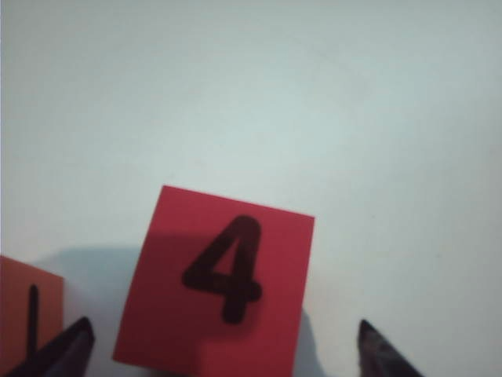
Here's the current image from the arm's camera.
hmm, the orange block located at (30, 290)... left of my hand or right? left
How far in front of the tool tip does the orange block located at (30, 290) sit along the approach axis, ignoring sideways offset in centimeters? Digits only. 2
